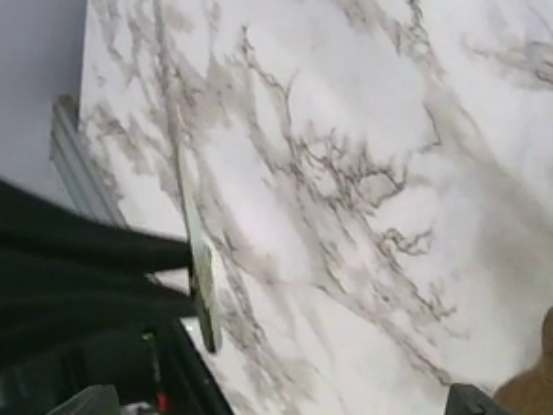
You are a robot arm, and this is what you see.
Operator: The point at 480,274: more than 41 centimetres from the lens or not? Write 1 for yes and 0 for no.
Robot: 0
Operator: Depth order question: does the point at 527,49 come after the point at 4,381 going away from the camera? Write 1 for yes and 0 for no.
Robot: 0
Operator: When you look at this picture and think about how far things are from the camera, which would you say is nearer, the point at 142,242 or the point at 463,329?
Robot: The point at 142,242
